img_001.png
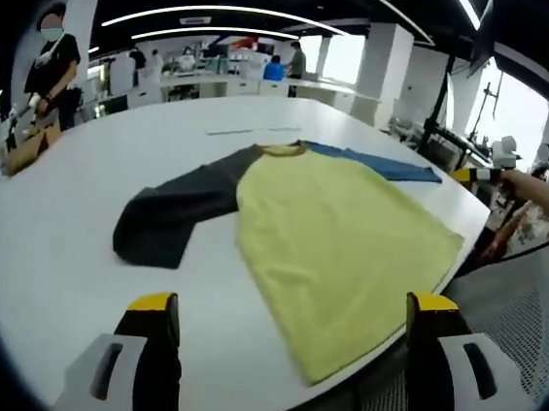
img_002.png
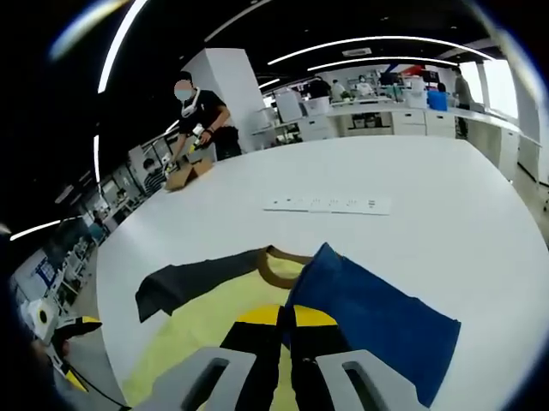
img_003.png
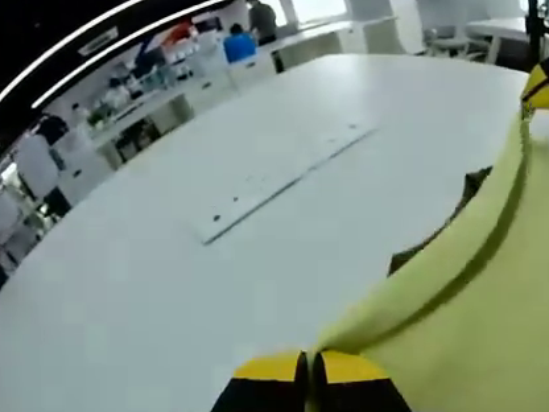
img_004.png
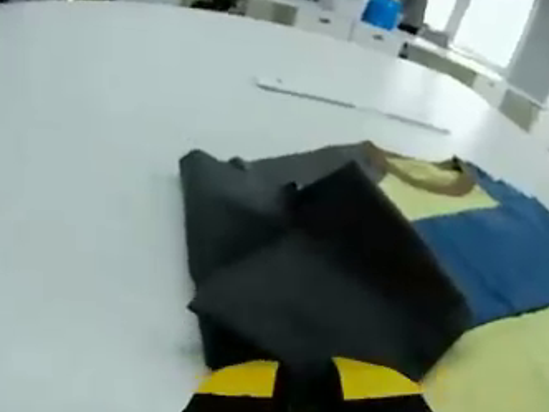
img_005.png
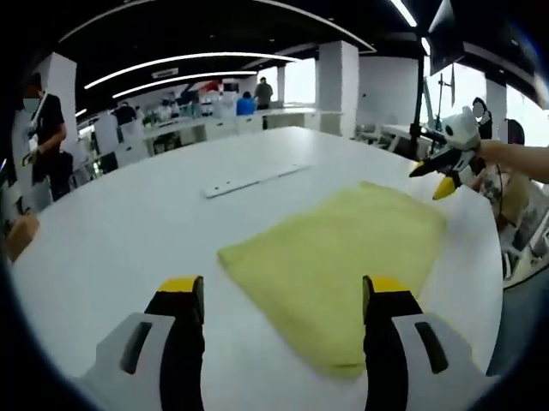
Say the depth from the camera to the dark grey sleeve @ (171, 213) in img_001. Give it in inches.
10.0 inches
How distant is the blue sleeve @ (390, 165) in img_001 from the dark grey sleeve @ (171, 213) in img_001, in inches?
20.8 inches
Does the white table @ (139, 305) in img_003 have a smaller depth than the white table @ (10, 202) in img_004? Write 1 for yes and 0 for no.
0
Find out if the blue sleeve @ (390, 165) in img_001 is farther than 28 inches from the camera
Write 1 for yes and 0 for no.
0
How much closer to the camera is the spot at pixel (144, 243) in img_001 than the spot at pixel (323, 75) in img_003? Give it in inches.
19.3 inches
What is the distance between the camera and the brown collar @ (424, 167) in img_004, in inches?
12.3 inches
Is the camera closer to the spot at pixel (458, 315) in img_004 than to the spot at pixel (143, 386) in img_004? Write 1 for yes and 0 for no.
0
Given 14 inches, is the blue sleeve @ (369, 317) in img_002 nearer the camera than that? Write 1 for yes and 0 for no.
1
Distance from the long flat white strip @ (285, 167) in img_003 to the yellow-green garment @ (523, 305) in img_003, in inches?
11.8 inches
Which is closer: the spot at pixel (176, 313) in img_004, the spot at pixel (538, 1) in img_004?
the spot at pixel (176, 313) in img_004
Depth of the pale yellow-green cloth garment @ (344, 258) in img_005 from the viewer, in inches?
8.6 inches
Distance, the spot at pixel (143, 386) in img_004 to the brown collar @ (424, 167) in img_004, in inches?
11.7 inches
